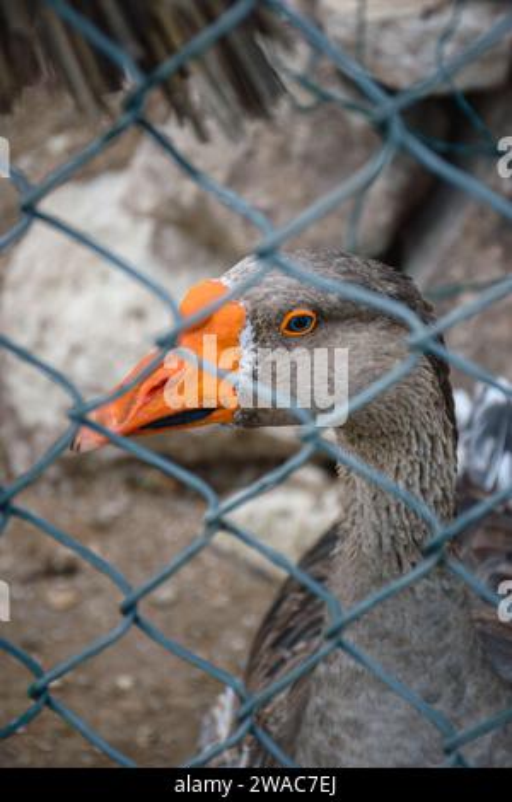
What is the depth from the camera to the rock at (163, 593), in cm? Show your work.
Edges: (149, 596), (178, 596)
Physical size across the line of sight ≈ 10.0 cm
Apparent size = 178 − 149 = 29 px
Focal length ≈ 970 px
Distance from the camera = focal length × physical size / apparent size = 970 × 10.0 / 29 = 334.5 cm
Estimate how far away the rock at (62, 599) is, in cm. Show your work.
Edges: (45, 598), (78, 598)
Physical size across the line of sight ≈ 11.3 cm
Apparent size = 78 − 45 = 33 px
Distance from the camera = focal length × physical size / apparent size = 970 × 11.3 / 33 = 332.2 cm
